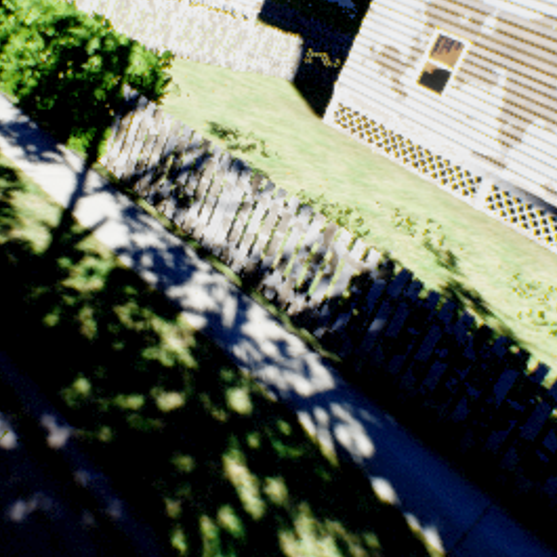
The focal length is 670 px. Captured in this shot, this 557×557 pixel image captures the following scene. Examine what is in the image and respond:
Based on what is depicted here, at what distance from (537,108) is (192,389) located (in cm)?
1288

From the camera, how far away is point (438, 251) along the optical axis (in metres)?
12.6

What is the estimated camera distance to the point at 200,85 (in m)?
17.4

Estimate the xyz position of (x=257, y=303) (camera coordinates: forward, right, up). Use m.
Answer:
(7.77, -0.25, -0.25)

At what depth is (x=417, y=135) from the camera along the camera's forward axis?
1756cm

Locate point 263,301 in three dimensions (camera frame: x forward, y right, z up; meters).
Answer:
(7.86, -0.18, -0.23)

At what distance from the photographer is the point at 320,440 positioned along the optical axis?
239 inches

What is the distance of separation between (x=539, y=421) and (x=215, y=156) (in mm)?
4630

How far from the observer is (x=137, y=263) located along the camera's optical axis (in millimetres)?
7438

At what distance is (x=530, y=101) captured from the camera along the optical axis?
15.7 metres

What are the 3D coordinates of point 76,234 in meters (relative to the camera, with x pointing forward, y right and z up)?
(7.44, -2.27, 0.53)

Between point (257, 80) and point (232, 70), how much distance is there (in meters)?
0.89

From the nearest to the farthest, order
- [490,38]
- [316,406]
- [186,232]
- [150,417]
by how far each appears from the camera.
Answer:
1. [150,417]
2. [316,406]
3. [186,232]
4. [490,38]

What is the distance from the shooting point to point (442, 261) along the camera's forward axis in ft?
40.0

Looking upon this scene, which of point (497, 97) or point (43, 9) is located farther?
point (497, 97)

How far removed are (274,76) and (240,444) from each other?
65.1ft

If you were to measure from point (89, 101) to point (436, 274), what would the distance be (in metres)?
6.24

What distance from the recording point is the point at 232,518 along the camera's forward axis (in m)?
4.87

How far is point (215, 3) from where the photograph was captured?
31111 mm

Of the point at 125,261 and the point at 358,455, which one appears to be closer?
the point at 358,455

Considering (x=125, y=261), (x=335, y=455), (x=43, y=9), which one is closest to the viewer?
(x=335, y=455)

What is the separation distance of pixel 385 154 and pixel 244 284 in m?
11.2

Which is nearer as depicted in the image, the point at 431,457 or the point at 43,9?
the point at 431,457
